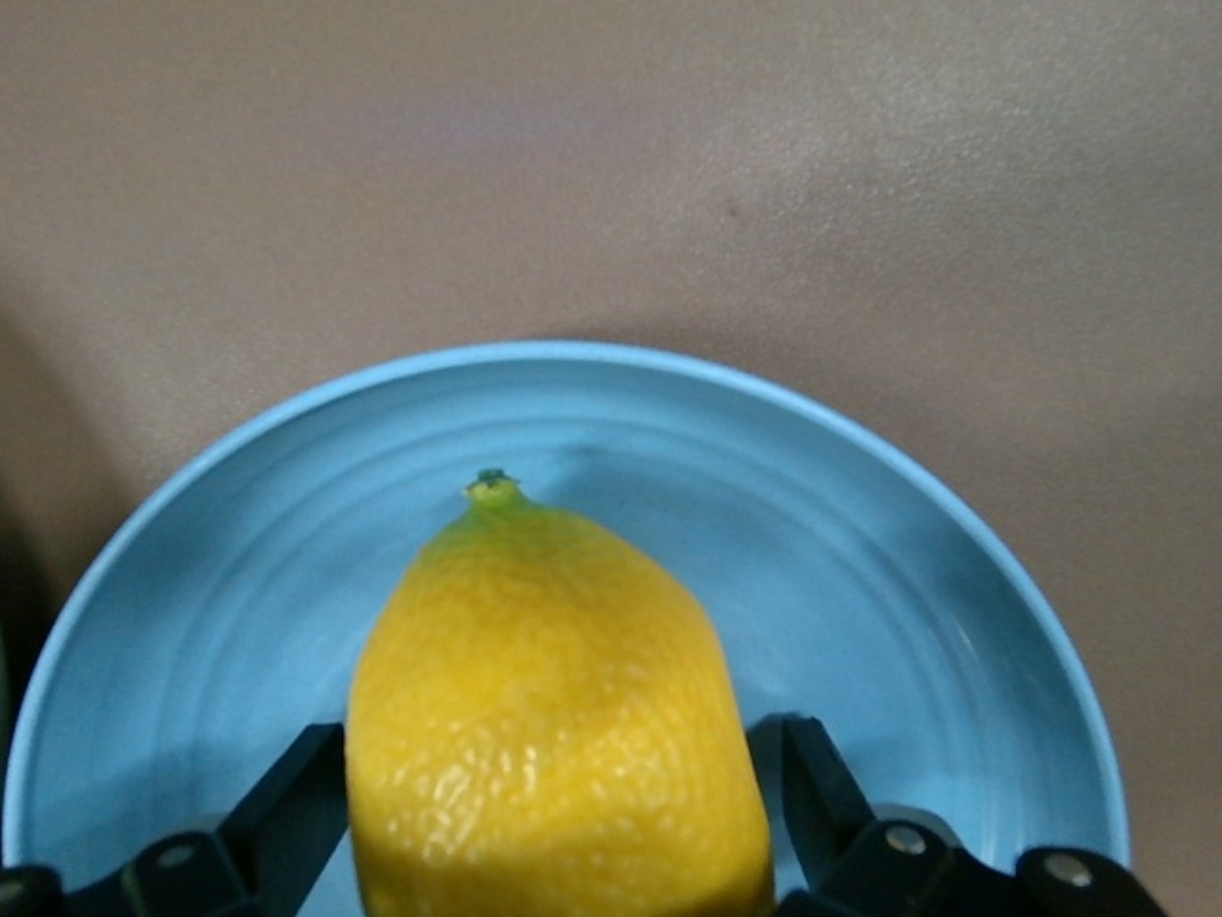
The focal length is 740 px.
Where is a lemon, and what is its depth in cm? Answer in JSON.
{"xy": [548, 763], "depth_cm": 9.2}
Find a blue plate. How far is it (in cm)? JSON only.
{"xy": [871, 610], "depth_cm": 13.3}
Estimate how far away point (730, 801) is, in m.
0.102
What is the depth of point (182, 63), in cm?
13.7
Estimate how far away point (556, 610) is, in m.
0.101
